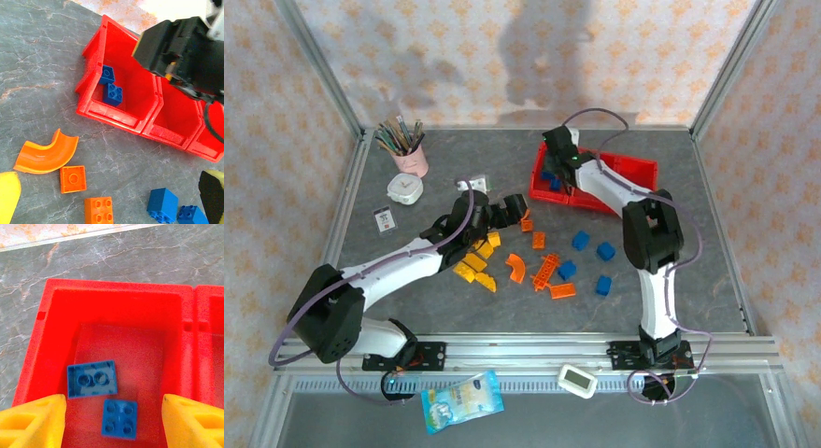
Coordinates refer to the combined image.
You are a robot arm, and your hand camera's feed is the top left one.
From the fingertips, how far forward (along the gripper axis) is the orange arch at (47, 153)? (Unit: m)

0.116 meters along the approach axis.

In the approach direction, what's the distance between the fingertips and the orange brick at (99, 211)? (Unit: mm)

Roughly 85 millimeters ahead of the tips.

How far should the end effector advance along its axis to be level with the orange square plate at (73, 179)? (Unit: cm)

About 10.9 centimeters along the axis.

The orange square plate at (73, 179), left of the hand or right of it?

Left, judging by the image.

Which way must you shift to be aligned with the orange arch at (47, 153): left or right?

I'm going with left.

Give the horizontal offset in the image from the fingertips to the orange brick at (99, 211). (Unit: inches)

Something like 0.4 inches to the left.

